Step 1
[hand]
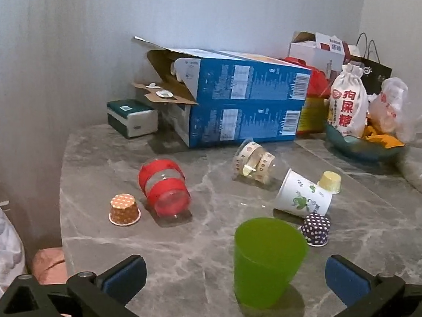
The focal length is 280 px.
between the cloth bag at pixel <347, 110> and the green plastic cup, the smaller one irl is the green plastic cup.
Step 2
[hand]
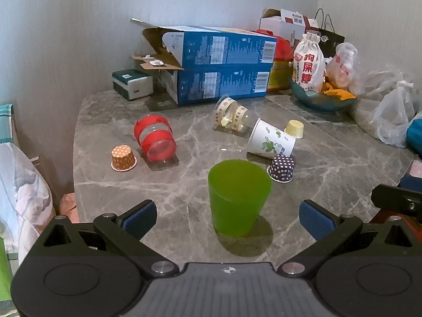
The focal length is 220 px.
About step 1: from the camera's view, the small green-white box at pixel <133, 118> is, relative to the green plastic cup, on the left.
